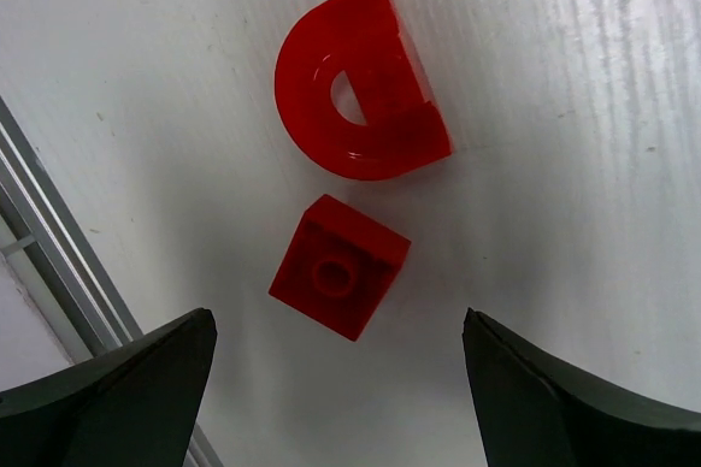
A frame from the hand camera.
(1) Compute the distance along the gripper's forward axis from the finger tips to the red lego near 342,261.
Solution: approximately 8 mm
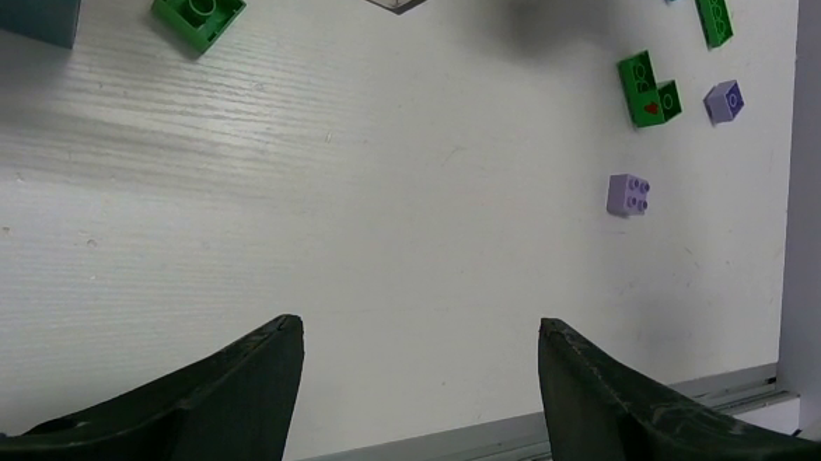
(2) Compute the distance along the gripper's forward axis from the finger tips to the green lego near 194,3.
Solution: approximately 203 mm
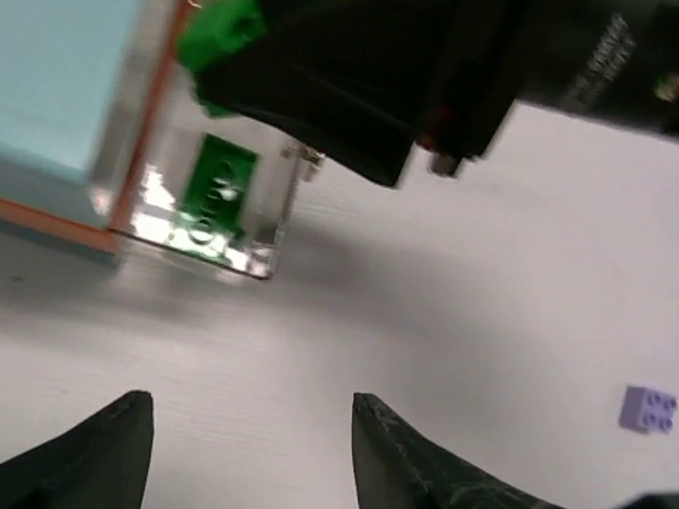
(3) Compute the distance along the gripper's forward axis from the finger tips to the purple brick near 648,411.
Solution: approximately 164 mm
